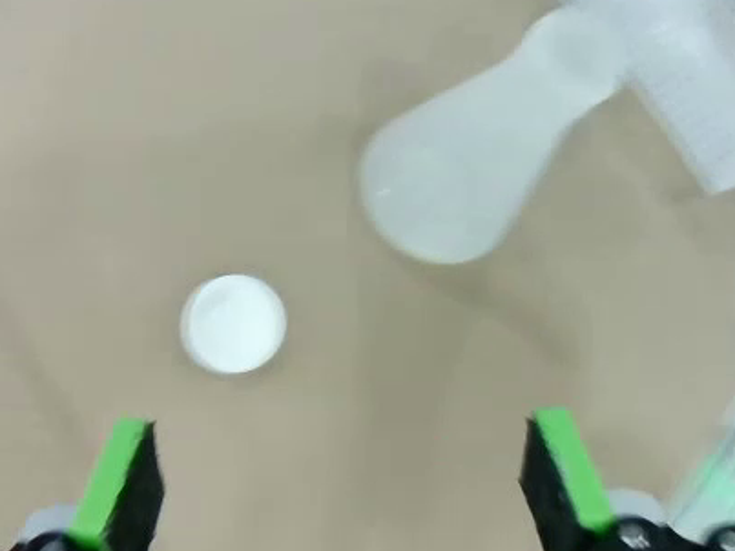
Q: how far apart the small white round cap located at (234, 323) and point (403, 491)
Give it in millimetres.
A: 137
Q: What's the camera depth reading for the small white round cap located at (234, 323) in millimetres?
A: 355
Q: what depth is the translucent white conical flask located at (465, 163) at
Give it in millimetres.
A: 386
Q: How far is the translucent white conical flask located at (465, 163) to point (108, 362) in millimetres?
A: 233
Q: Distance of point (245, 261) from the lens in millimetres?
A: 373
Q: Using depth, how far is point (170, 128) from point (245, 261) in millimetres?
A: 94
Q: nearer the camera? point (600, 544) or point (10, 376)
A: point (600, 544)
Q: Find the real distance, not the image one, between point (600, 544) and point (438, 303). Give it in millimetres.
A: 307
